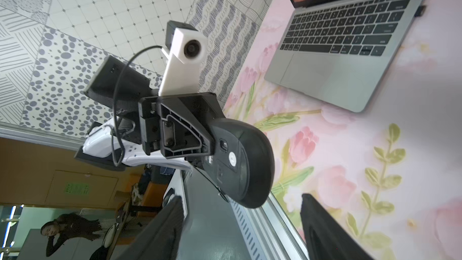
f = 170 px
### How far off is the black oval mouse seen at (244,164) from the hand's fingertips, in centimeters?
~2.8 cm

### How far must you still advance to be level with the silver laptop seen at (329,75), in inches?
~10.9 in

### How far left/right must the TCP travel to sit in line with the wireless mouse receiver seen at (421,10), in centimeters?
Right 26.7 cm

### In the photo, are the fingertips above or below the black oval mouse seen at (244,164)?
Below

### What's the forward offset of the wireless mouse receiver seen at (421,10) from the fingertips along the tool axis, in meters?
~0.226 m

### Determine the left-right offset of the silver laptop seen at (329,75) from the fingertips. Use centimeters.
Right 17.7 cm

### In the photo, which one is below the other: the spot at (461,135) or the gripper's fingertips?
The gripper's fingertips

